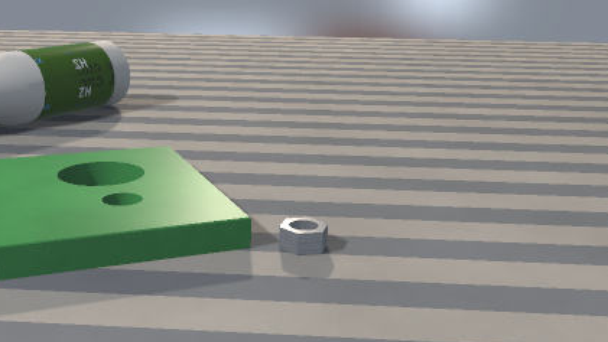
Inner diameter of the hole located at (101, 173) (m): 0.037
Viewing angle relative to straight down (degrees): 74
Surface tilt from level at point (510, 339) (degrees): 0
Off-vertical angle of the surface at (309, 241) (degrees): 0
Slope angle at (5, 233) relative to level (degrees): 0
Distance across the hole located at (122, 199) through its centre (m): 0.016
